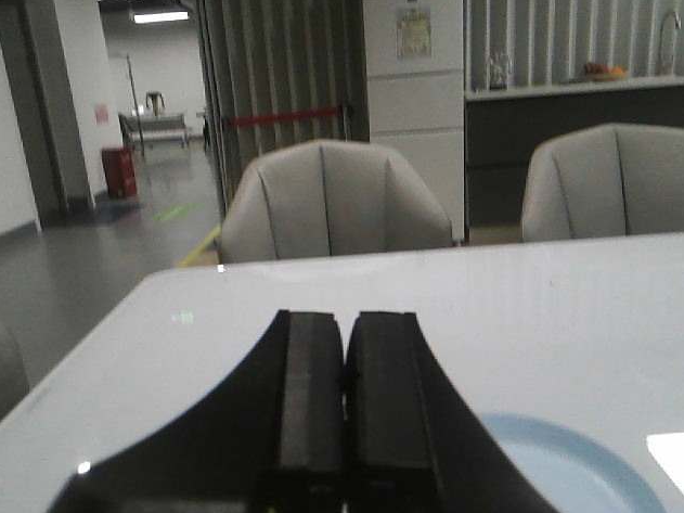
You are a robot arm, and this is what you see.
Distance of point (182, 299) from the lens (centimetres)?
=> Looks like 78.8 cm.
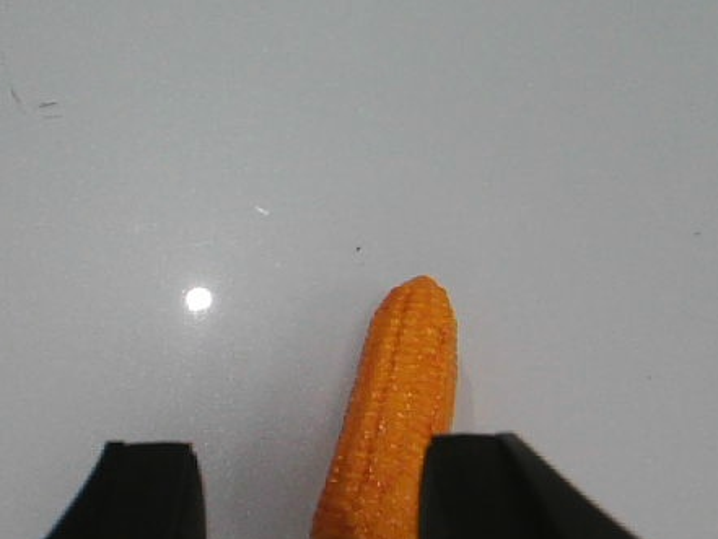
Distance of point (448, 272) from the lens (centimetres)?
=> Looks like 38.8 cm.
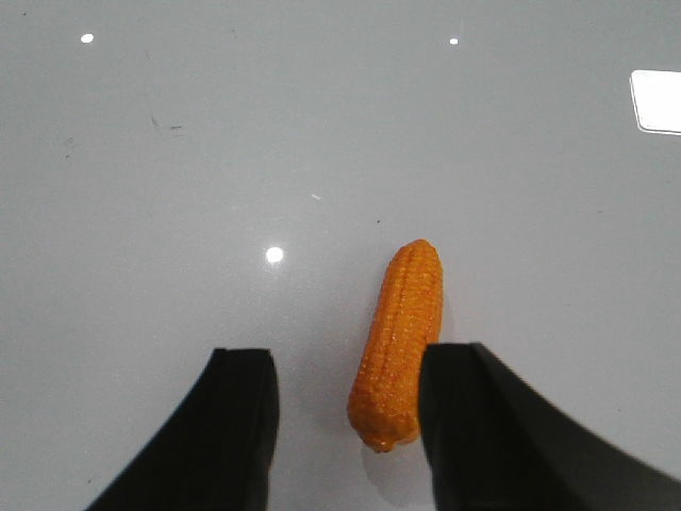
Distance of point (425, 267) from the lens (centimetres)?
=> Looks like 32.9 cm.
